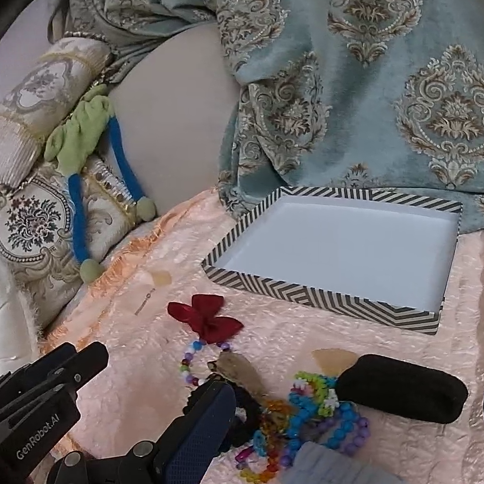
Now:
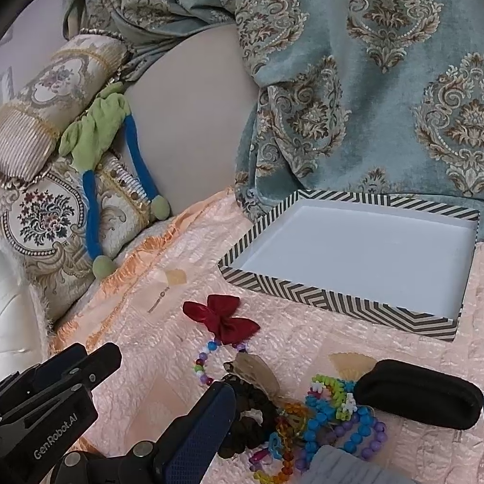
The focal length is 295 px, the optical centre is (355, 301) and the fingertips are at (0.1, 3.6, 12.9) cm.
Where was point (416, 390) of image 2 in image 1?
[399, 385]
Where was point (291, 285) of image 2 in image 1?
[273, 282]
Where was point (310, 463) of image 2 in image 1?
[293, 460]
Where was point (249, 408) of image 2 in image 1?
[236, 407]
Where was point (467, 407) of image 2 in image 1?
[450, 401]
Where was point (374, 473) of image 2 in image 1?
[357, 469]
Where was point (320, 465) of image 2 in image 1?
[303, 461]
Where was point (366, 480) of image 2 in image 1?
[348, 477]
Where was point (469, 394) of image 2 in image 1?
[452, 388]
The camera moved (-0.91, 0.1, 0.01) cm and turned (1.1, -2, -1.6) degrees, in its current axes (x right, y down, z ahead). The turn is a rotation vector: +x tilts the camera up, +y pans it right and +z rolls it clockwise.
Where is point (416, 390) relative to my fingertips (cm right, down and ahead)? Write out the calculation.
Match in image 1: (399, 385)
Lens distortion: too large to triangulate
Estimated depth: about 22.8 cm
Right of the camera: about 5.0 cm
Down from the camera: about 7.2 cm
Offset = (right, down, depth) - fingertips = (5.0, 7.2, 22.8) - (0.1, 3.6, 12.9) = (4.9, 3.6, 9.9) cm
Would closing now pinch that exact spot? no
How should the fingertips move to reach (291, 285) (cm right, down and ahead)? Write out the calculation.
Match in image 1: (273, 282)
Lens distortion: small
Corrected for the turn = (273, 282) rotated by (-1.1, 2, 1.6) degrees = (285, 286)
Parallax in x = 285 - 291 = -6 px, too small to triangulate
Estimated depth: about 34.1 cm
Right of the camera = (x - centre x) * depth / focal length = (291 - 355) * 34.1 / 295 = -7.4 cm
Down from the camera = (y - centre y) * depth / focal length = (285 - 301) * 34.1 / 295 = -1.8 cm
Offset = (right, down, depth) - fingertips = (-7.4, -1.8, 34.1) - (0.1, 3.6, 12.9) = (-7.5, -5.4, 21.2) cm
Would closing now pinch that exact spot? no
